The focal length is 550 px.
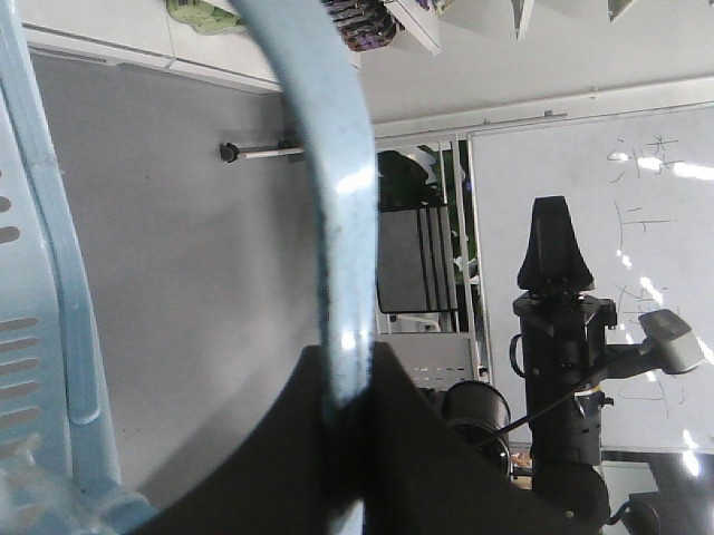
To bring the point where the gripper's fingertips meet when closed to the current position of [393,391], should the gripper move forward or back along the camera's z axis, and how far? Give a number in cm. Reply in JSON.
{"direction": "back", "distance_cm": 2.6}

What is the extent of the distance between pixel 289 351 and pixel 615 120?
1.43m

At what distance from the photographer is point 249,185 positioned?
1.98m

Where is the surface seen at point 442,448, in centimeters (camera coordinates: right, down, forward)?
(1.4, 2.8, 7.8)

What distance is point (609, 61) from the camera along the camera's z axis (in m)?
2.04

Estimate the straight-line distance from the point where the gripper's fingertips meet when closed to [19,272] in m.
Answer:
0.22

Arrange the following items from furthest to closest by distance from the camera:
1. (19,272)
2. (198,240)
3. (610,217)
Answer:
(610,217), (198,240), (19,272)

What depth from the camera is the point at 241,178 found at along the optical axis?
194.0 cm

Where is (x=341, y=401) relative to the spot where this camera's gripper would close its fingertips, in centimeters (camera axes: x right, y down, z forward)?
(-0.1, -0.4, -2.9)

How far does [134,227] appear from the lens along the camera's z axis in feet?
4.57

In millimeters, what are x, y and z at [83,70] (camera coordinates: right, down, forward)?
(-597, -401, 1271)

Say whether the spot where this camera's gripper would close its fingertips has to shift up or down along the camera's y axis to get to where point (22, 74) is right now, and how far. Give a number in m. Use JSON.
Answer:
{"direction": "up", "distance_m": 0.111}

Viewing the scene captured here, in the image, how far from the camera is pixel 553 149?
72.97 inches

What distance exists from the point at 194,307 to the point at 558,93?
1.55m

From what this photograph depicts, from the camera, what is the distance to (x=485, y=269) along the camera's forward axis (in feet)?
6.43

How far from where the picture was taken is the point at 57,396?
0.933 feet

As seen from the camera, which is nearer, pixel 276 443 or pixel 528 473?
pixel 276 443

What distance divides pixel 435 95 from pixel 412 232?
0.62 m

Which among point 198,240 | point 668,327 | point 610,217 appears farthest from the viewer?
point 610,217

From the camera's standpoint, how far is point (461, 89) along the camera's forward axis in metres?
2.21

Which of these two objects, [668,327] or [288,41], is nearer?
[288,41]

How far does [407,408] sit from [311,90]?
0.170 ft

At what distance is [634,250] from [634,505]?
63.09 inches

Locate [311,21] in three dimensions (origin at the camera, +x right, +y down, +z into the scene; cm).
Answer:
(-0.5, -3.2, 8.0)

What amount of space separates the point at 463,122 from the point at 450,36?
33.8 centimetres

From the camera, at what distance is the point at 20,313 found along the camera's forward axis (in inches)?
10.89

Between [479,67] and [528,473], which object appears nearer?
[528,473]
